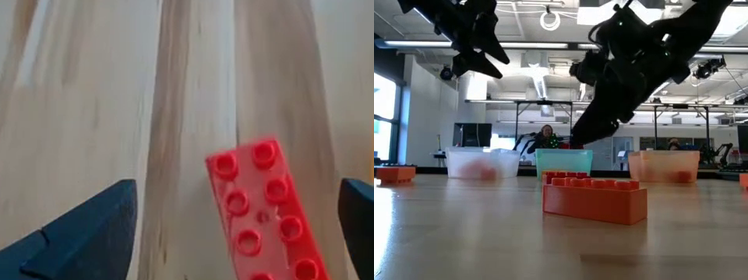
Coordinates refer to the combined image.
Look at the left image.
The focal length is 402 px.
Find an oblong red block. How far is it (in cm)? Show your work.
Pixel: (268, 226)
Opposite edges: (226, 235), (305, 215)
Apparent size = √((305 − 226)² + (235 − 215)²) = 81 px
Real size ≈ 3.1 cm
Distance = focal length × real size / apparent size = 402 × 3.1 / 81 = 15.4 cm
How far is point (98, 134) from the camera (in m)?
0.210
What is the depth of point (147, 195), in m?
0.190
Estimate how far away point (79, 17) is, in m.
0.254
